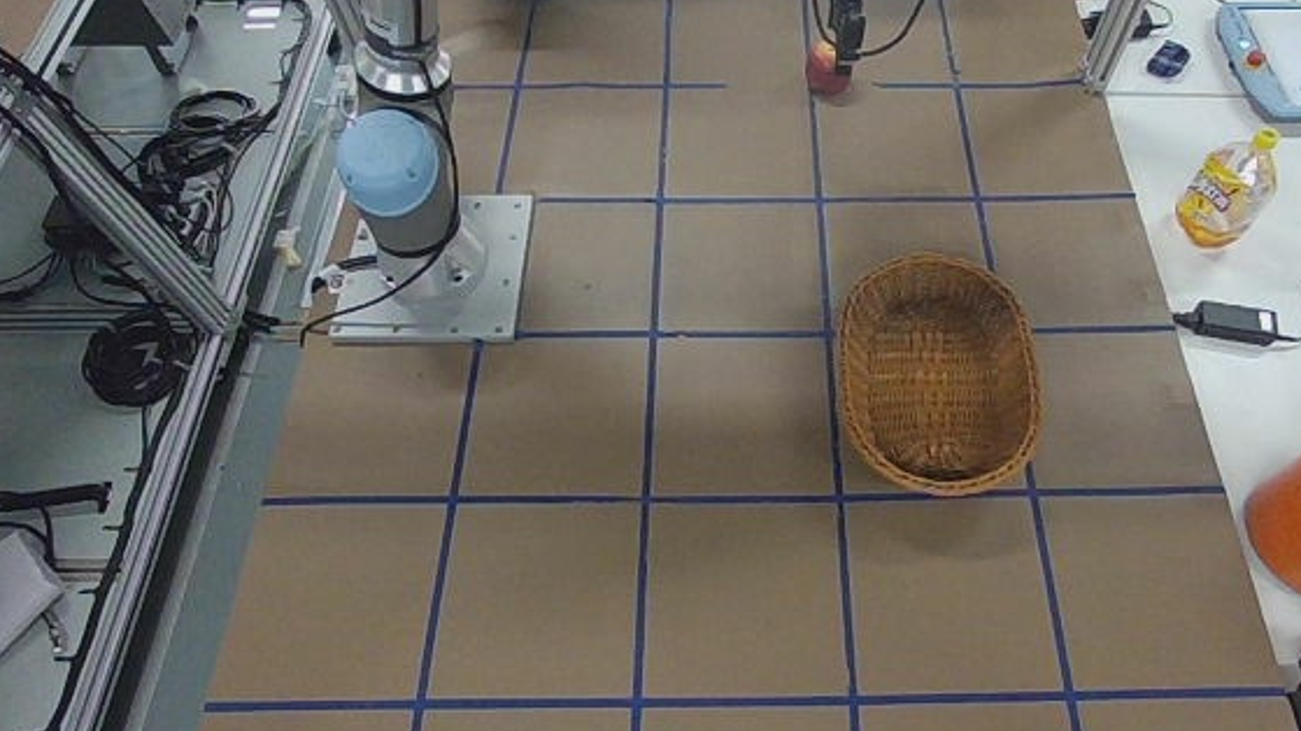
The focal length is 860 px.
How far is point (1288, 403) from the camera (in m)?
1.208
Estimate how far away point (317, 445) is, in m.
1.098
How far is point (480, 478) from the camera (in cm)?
108.0
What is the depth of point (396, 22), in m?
0.999
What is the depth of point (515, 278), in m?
1.219
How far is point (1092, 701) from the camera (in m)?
0.940
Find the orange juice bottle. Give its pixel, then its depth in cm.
(1230, 192), 126.2 cm
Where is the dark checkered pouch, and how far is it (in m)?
(1169, 59), 1.520 m
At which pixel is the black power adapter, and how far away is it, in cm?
(1248, 322), 125.4 cm
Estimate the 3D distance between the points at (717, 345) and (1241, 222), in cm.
83.7
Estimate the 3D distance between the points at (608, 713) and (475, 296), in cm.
58.7
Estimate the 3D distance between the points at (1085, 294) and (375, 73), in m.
0.985
